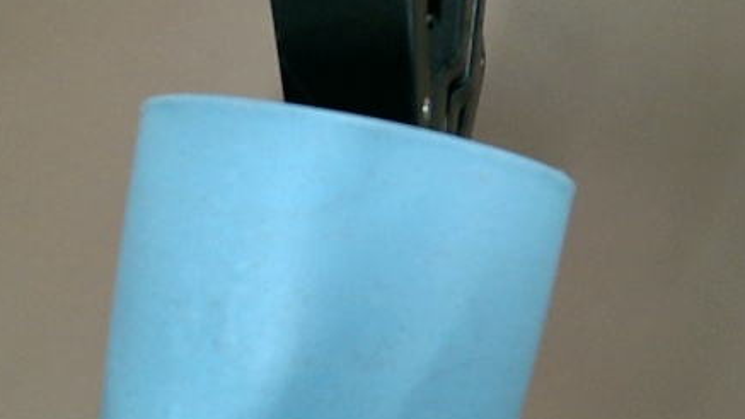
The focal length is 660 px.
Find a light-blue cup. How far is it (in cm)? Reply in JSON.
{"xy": [336, 276], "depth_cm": 8.7}
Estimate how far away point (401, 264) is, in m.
0.088
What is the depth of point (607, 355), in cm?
46.2
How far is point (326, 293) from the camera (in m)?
0.087
